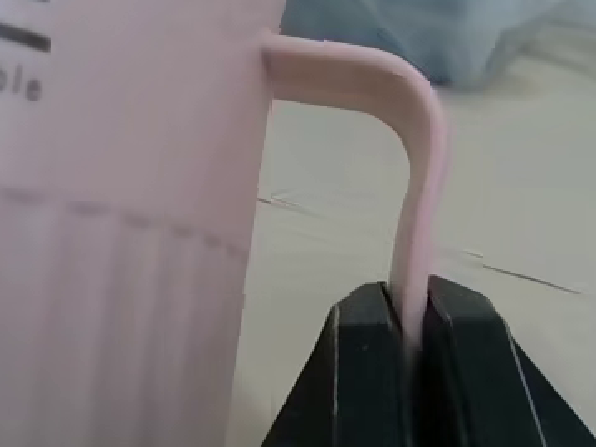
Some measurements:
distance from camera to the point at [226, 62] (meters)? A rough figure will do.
0.09 meters.
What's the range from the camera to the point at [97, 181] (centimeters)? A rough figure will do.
7 centimeters.
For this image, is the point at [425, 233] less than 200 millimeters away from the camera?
Yes.
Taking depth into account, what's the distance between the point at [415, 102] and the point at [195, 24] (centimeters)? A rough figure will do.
3 centimeters.
